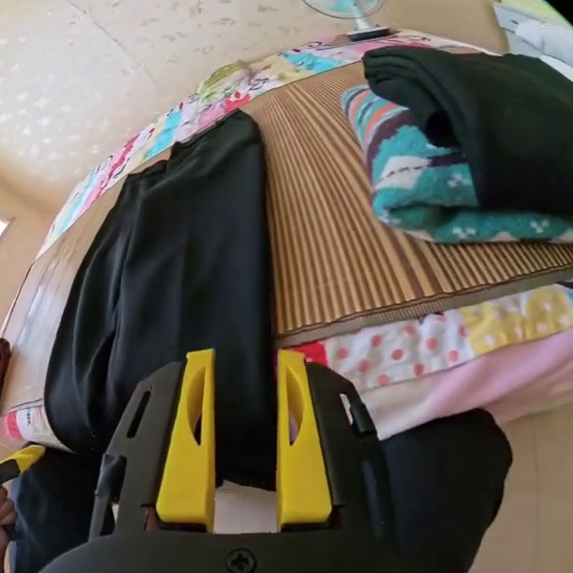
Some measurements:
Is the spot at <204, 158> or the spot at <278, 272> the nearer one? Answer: In this photo, of the spot at <204, 158> and the spot at <278, 272>, the one closer to the camera is the spot at <278, 272>.
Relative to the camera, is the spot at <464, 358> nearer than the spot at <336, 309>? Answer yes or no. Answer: Yes.
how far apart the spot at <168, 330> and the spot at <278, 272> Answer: From the spot at <168, 330> to the spot at <278, 272> it is 0.118 metres.
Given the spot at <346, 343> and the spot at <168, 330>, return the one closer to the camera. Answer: Of the spot at <346, 343> and the spot at <168, 330>, the shallower in depth is the spot at <346, 343>.
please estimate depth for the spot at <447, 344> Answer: The distance between the lens and the spot at <447, 344> is 0.167 metres.
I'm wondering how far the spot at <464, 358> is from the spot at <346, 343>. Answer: Measured point to point, the spot at <346, 343> and the spot at <464, 358> are 0.087 metres apart.
